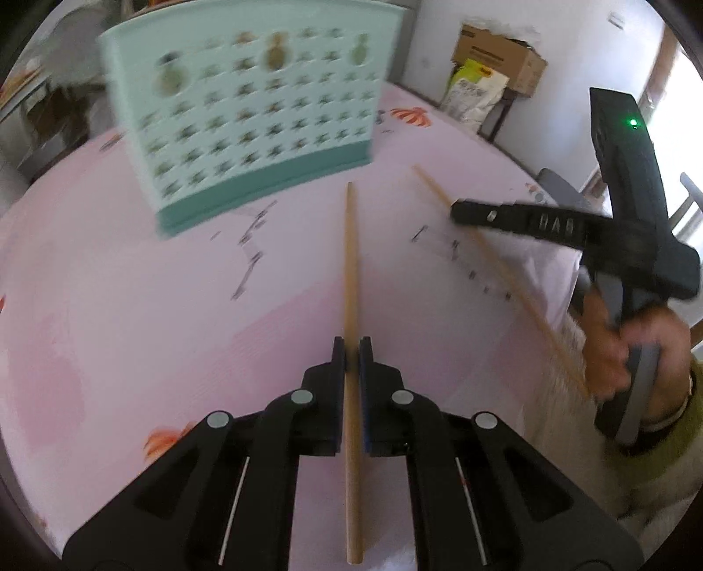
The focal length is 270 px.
Is the spot at pixel (243, 160) more distant from the camera than 30 cm? (yes/no)
no
Estimate the true distance between the spot at pixel (162, 85) and the wooden chopstick at pixel (350, 264).
14.9 cm
Give a pixel on a mint-green utensil holder, and its distance along the optical axis in cm.
(246, 110), 12.5 cm
which of the spot at pixel (167, 122) and the spot at pixel (565, 339) does the camera see from farther away
the spot at pixel (565, 339)
